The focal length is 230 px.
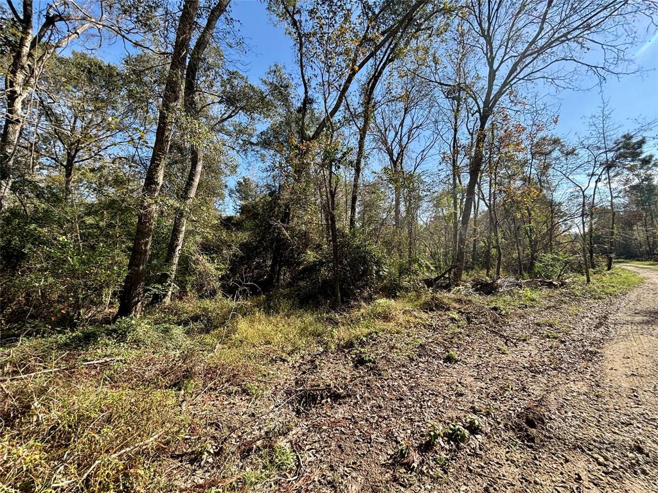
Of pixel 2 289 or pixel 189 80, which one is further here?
pixel 189 80

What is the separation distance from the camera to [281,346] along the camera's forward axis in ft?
15.3

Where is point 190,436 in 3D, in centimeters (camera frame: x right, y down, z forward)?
(-148, 203, 244)

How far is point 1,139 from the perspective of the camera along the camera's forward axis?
4.51 metres

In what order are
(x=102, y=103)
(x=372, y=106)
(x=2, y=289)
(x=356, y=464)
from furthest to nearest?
(x=372, y=106)
(x=2, y=289)
(x=102, y=103)
(x=356, y=464)

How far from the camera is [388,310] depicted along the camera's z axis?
6.33 meters

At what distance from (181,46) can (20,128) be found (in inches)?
140

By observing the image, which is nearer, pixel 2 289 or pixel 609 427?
pixel 609 427

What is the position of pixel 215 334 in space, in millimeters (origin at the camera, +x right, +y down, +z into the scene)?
(-2518, 1947, 5070)

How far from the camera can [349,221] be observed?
31.8 ft

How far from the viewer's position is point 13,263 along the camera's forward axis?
14.7 ft

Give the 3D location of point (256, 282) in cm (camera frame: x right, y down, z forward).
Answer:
(-315, 154, 987)

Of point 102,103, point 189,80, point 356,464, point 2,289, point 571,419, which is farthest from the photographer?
point 189,80

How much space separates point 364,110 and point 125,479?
9162mm

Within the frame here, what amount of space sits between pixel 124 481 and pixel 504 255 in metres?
21.9

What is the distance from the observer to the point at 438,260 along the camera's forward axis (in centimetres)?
1509

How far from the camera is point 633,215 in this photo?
85.8 feet

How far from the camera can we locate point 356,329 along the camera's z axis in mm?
5469

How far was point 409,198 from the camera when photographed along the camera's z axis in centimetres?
934

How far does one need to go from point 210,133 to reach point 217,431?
5.56 meters

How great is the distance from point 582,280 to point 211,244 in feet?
56.3

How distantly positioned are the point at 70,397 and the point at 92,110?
142 inches

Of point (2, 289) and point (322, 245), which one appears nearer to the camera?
point (2, 289)
